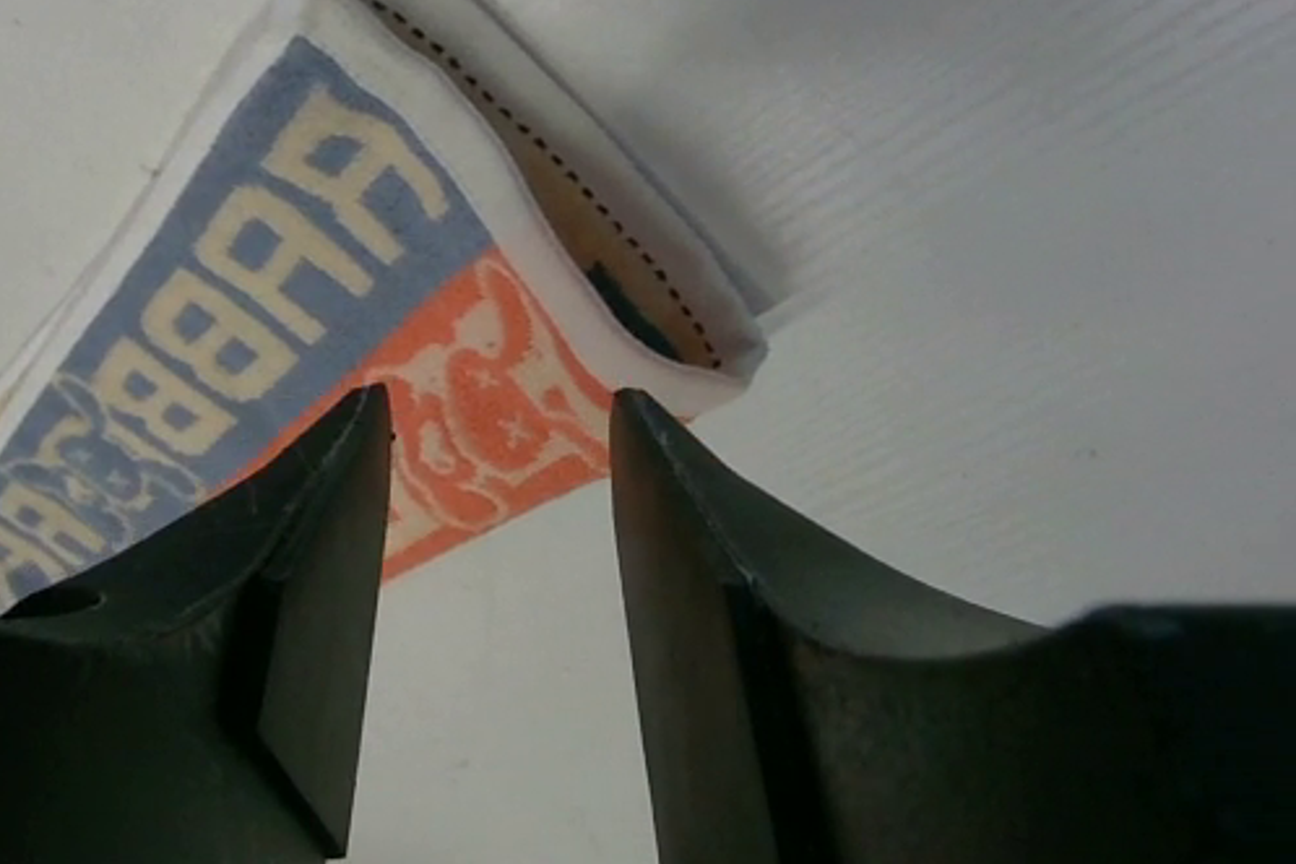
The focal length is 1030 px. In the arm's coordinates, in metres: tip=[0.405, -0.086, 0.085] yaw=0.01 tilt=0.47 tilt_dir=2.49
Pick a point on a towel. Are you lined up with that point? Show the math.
Towel: at (386, 204)
Going straight down, the gripper lands at: (642, 176)
Error right in the image ~ -0.056 m
Error up in the image ~ -0.014 m
Image right, in the arm's axes = (cos(yaw), sin(yaw)) = (cos(0.01), sin(0.01)) = (1.000, 0.010)
Image up, in the arm's axes = (-sin(yaw), cos(yaw)) = (-0.010, 1.000)
Move = error right * image right + error up * image up = -0.056 * (1.000, 0.010) + (-0.014) * (-0.010, 1.000) = (-0.056, -0.015) m
New position = tip + move = (0.405, -0.086) + (-0.056, -0.015) = (0.349, -0.101) m
Distance to move = sqrt((-0.056)**2 + (-0.015)**2) = 0.058 m
Lined up (within 0.02 m)? 0.058 >= 0.02, so no
